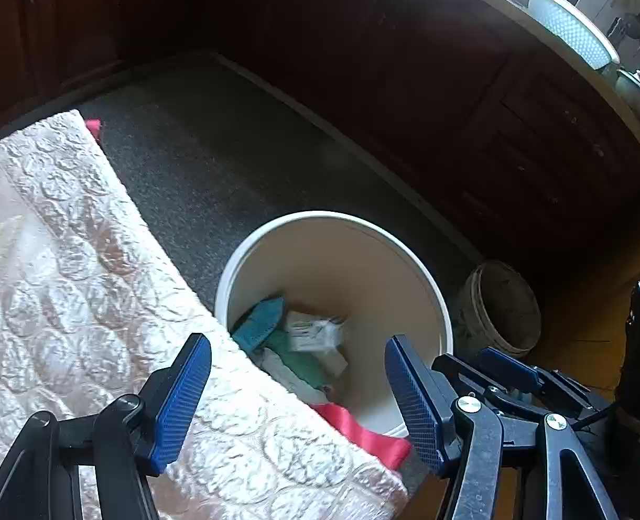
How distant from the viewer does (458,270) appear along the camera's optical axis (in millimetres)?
1082

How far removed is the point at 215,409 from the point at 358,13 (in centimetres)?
114.6

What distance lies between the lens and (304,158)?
114.0 centimetres

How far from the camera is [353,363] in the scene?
547 mm

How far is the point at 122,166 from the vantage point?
88.0cm

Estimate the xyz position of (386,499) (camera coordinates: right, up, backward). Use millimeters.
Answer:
(35, -117, -125)

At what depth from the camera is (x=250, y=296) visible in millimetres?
448

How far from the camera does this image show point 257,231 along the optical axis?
1.107ft

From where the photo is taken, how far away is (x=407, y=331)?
42.7 cm

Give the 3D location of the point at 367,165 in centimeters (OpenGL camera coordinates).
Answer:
(18.6, 36.7, -121.4)

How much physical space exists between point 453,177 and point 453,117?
20.9 centimetres

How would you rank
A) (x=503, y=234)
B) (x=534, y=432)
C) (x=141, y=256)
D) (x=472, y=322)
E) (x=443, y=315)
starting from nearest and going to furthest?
(x=534, y=432), (x=141, y=256), (x=443, y=315), (x=472, y=322), (x=503, y=234)

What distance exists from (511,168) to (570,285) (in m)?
0.45

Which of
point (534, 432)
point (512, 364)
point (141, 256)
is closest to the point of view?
point (534, 432)

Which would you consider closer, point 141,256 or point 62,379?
point 62,379

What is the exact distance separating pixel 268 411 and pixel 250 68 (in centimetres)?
148.6

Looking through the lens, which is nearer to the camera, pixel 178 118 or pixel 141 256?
pixel 141 256

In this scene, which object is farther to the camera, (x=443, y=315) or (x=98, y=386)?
(x=443, y=315)

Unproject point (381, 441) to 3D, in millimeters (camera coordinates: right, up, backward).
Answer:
(38, -106, -166)

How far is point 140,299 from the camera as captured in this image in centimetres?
17.2

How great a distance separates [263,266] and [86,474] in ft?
1.02

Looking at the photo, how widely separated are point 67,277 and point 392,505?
23.8 centimetres

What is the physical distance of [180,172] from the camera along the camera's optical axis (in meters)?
0.94
